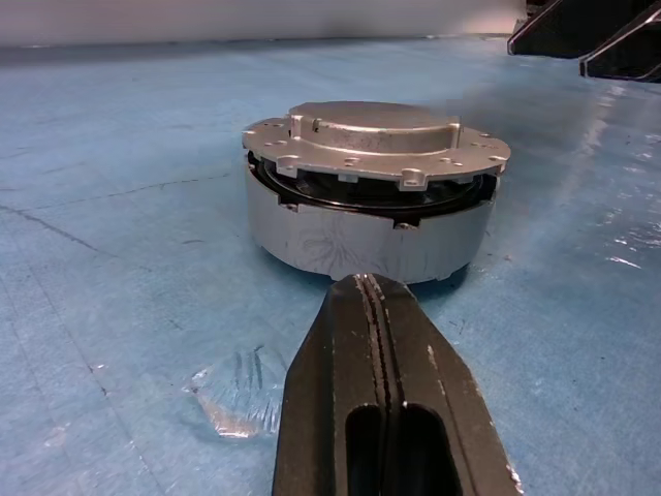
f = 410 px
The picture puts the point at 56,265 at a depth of 15 centimetres.
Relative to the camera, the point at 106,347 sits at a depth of 12 centimetres.
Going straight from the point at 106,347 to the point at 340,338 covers 8 centimetres.
